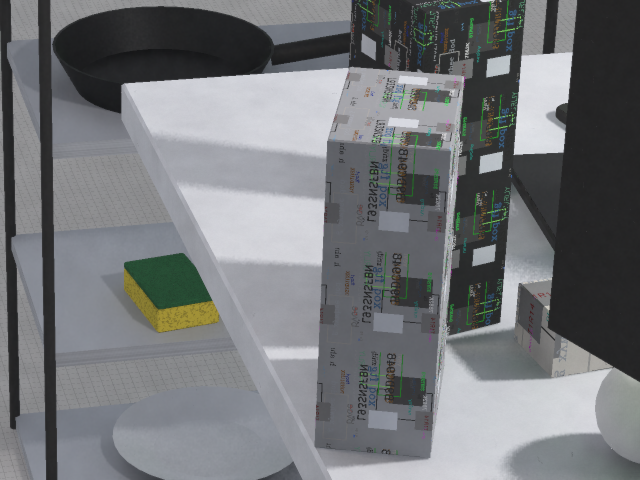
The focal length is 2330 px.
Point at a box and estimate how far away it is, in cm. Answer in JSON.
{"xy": [387, 260], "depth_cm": 115.7}
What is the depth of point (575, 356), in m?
1.283
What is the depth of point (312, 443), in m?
1.213
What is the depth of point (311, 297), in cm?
136.0
